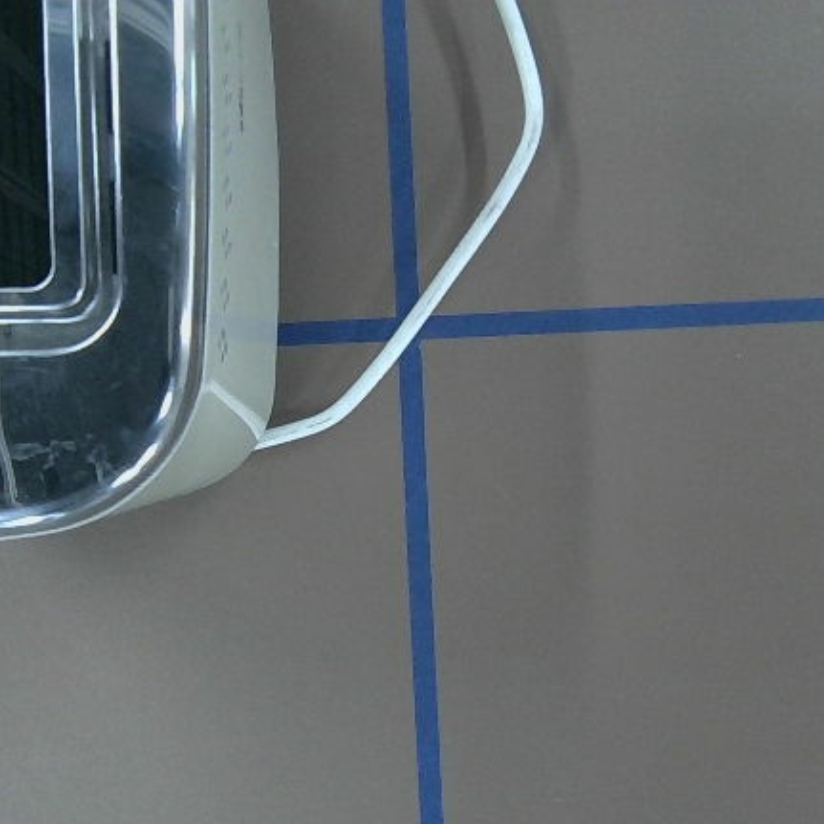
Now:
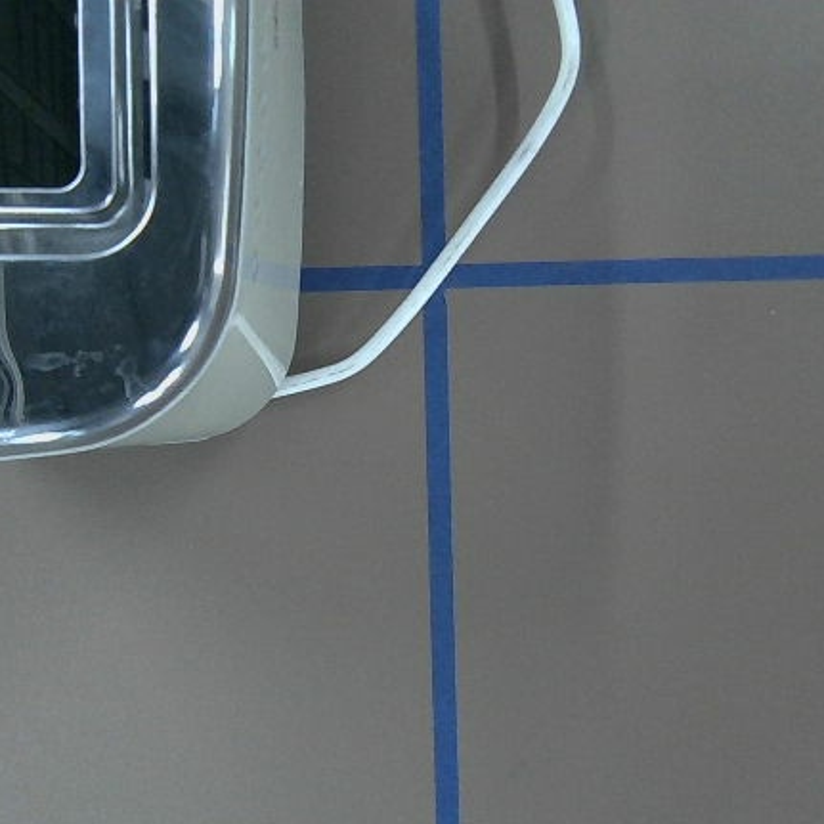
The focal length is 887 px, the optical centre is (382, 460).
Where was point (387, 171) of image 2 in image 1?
[360, 227]
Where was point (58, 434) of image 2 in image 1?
[37, 518]
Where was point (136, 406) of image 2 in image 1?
[113, 486]
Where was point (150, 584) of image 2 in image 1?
[137, 633]
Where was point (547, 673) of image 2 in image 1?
[528, 713]
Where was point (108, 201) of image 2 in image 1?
[78, 297]
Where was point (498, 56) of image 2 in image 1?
[465, 115]
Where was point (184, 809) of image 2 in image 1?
out of view
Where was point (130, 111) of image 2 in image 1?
[98, 212]
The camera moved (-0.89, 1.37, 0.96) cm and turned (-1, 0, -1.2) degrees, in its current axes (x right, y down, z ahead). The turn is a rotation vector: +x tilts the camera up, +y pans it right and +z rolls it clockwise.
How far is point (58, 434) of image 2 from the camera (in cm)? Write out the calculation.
Match in image 1: (37, 518)
Lens distortion: small
Corrected for the turn = (37, 518) rotated by (1, 0, 1.2) degrees = (36, 495)
Disparity in y = 495 − 434 = 61 px
Pixels from centre = 495 − 460 = 35 px
Depth = (focal length × move down − pixels from centre × move ahead) / disparity = (887 × 1.37 − 35 × 0.96) / 61 = (1215.19 − 33.6) / 61 = 1181.59 / 61 = 19.4 cm
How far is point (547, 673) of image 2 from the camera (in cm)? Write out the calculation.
Match in image 1: (528, 713)
Lens distortion: small
Corrected for the turn = (528, 713) rotated by (1, 0, 1.2) degrees = (522, 699)
Disparity in y = 699 − 673 = 26 px
Pixels from centre = 699 − 460 = 239 px
Depth = (focal length × move down − pixels from centre × move ahead) / disparity = (887 × 1.37 − 239 × 0.96) / 26 = (1215.19 − 229.44) / 26 = 985.75 / 26 = 37.9 cm
